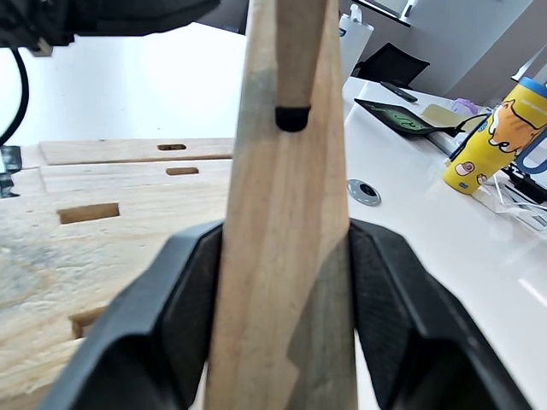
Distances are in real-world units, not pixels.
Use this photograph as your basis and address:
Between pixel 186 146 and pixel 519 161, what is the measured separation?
0.57 m

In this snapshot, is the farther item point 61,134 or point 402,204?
point 402,204

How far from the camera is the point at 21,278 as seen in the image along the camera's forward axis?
0.15 meters

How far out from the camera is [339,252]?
0.09 m

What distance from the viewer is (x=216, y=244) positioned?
0.08m

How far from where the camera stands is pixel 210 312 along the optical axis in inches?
3.08

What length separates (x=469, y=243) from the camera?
0.39m

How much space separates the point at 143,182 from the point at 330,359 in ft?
0.73

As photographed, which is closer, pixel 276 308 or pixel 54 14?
pixel 276 308

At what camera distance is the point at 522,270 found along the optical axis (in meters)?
0.38

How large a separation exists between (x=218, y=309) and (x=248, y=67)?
99 millimetres

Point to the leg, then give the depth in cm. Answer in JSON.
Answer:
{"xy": [285, 213], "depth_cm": 8.8}

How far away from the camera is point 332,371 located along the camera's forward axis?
2.90 inches

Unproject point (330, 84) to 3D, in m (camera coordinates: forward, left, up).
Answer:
(0.109, -0.022, 0.055)

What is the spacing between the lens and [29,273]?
152mm

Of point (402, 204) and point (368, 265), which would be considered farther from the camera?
point (402, 204)

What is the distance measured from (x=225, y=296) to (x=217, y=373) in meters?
0.02

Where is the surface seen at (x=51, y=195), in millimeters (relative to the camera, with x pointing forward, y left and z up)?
(195, 170, 16)
